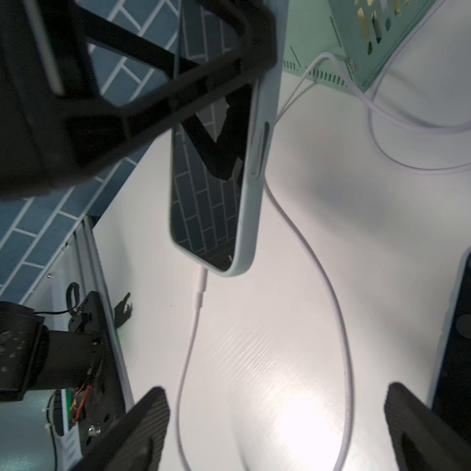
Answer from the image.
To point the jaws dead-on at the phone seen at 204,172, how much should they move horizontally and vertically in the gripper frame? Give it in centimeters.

Left 3.5 centimeters and up 5.6 centimeters

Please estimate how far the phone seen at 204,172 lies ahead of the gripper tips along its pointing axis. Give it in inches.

3.1 inches

